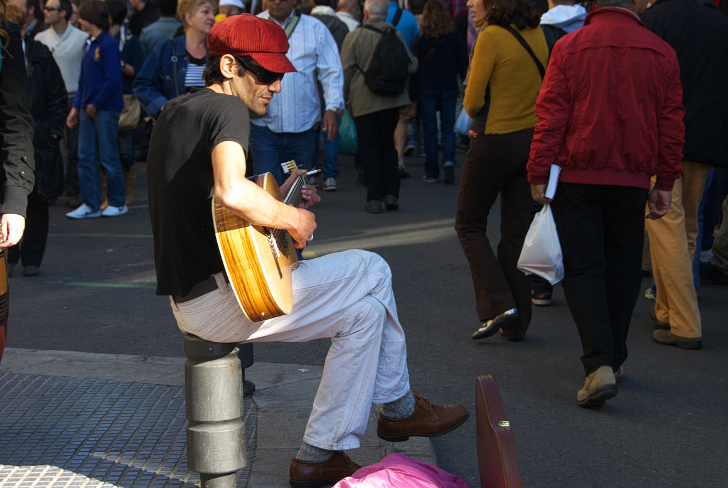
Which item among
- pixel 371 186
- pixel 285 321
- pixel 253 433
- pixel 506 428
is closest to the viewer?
pixel 506 428

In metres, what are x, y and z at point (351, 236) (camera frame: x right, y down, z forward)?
(-0.12, -0.07, 8.33)

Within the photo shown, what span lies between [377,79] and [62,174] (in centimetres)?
339

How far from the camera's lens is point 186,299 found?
3.15m

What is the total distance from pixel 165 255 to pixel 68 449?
1.09 meters

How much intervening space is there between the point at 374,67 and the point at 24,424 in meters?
5.97

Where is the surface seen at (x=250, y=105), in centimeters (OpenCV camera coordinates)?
(-39, -48, 321)

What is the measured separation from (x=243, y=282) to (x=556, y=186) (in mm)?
2112

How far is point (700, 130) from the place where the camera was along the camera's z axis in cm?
544

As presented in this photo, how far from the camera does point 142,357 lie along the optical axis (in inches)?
198

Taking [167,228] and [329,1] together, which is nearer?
[167,228]

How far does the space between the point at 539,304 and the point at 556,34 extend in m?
1.82

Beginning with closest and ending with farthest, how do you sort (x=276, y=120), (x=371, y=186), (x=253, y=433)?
1. (x=253, y=433)
2. (x=276, y=120)
3. (x=371, y=186)

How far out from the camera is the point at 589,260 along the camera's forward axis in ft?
14.7

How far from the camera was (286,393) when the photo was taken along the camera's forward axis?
4.38m

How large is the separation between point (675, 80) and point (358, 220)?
4.89 m

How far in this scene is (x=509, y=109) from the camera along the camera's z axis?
17.1 feet

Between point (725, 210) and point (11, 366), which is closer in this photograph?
point (11, 366)

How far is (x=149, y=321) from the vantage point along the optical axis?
5.90m

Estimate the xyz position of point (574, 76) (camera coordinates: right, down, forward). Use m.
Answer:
(0.99, -0.78, 4.43)

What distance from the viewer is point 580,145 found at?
4397 mm

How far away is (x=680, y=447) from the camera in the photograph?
4.05 m

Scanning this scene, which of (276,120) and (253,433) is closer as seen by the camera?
(253,433)
